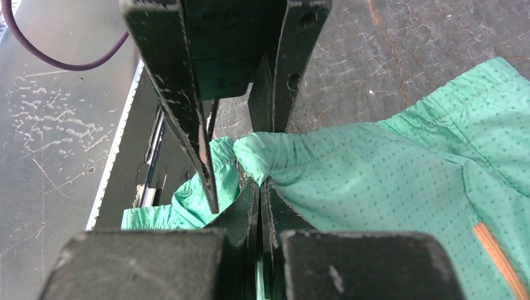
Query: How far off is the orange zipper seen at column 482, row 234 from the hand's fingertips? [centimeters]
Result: 16.5 cm
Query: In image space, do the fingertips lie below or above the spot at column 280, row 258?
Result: above
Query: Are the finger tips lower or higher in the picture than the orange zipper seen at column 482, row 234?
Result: higher
